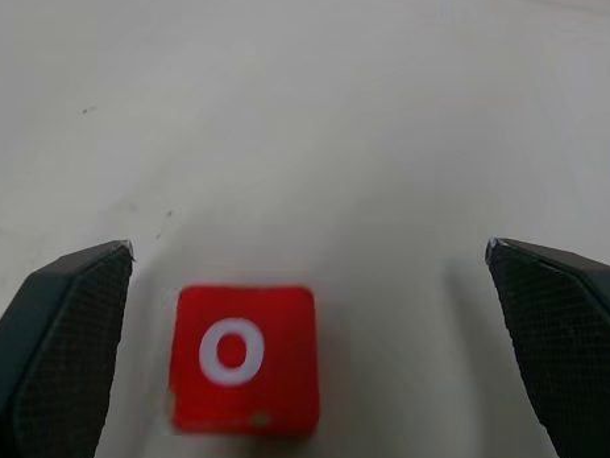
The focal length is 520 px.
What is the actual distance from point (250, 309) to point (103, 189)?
57 mm

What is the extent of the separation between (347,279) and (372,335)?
1.4 centimetres

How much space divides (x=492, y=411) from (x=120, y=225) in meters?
0.094

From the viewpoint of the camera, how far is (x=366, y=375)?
111 mm

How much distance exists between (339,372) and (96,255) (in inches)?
2.17

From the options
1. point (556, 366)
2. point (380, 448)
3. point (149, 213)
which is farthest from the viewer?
point (149, 213)

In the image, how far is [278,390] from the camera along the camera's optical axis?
3.90 inches

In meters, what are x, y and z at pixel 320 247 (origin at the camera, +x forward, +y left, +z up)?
(0.128, -0.004, -0.004)

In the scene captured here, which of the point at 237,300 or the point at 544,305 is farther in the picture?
the point at 237,300

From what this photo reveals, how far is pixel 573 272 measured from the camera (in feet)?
0.264

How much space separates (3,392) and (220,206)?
0.083 metres

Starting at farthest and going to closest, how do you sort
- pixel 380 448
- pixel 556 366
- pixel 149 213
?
pixel 149 213 → pixel 380 448 → pixel 556 366

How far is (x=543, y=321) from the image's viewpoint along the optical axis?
0.285 feet

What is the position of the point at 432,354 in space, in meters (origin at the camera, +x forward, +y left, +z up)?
(0.114, -0.027, -0.026)

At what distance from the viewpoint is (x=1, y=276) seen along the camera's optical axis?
0.390ft

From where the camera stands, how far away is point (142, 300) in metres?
0.117

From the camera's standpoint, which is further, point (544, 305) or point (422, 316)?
point (422, 316)

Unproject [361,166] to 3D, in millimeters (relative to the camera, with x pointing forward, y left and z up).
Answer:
(144, -15, 17)

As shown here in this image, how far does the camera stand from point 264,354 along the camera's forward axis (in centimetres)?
10.2

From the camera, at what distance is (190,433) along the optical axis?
0.335ft

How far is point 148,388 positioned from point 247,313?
26mm

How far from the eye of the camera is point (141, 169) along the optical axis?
0.140 m

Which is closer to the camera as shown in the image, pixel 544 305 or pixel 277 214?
pixel 544 305
